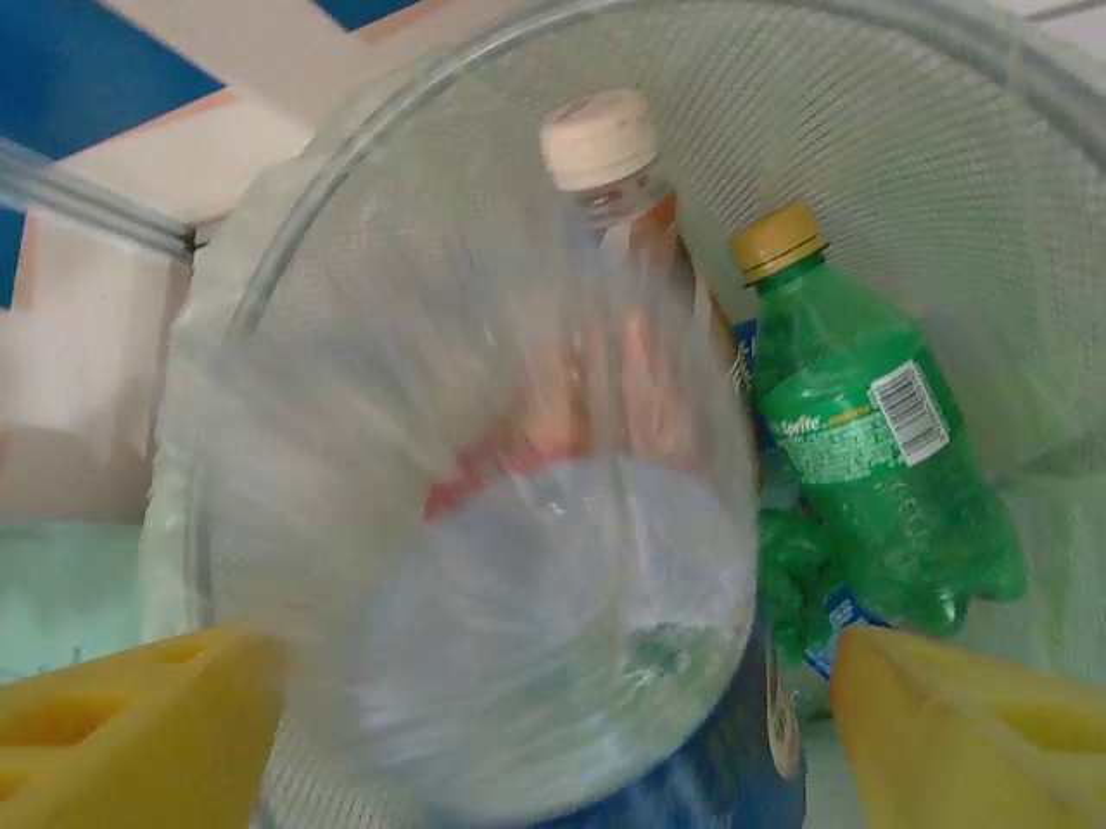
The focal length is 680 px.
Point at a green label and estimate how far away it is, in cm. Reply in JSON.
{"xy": [877, 422], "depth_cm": 22.0}
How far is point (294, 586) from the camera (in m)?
0.232
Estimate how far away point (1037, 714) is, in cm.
7.1
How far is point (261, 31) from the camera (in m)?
0.462
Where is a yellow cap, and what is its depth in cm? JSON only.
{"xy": [785, 237], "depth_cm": 23.2}
